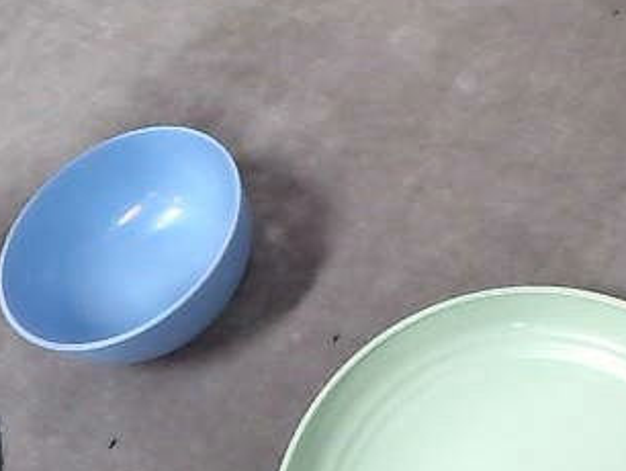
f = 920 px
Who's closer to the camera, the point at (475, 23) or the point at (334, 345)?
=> point at (334, 345)
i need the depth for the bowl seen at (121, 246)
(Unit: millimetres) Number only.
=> 522
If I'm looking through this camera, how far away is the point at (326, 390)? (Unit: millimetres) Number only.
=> 399
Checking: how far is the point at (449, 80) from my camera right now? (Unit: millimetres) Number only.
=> 520
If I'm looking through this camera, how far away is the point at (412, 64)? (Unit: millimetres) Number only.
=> 538
